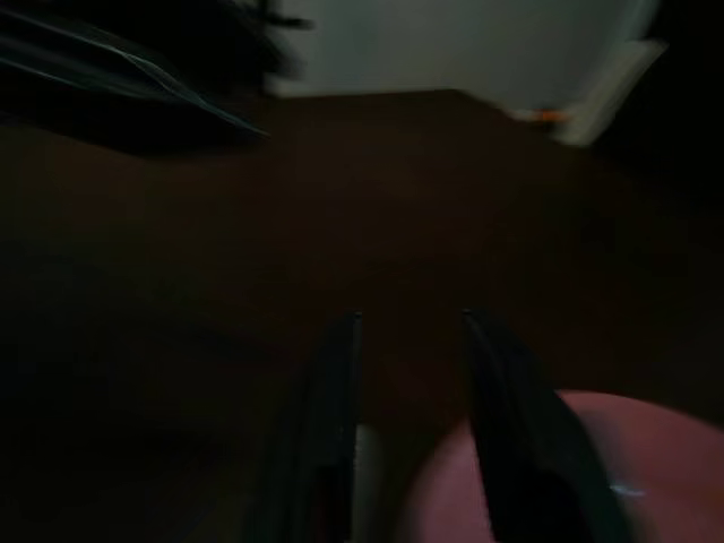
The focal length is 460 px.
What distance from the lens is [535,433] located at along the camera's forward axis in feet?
0.223

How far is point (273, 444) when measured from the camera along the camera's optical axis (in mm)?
68

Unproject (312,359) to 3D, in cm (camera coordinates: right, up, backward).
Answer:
(-0.9, -1.7, -8.4)

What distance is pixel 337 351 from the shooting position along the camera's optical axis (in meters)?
0.085

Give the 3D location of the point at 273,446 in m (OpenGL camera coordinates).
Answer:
(-0.013, -0.027, -0.068)

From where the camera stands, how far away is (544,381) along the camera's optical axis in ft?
0.254

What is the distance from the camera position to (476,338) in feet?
0.290

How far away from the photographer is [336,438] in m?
0.067

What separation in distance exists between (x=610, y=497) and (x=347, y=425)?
0.037 meters

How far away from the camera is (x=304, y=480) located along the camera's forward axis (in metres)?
0.063

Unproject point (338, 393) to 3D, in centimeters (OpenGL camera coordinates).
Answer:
(-0.4, -2.1, -7.4)

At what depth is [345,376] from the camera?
0.257ft

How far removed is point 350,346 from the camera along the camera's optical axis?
8.8cm
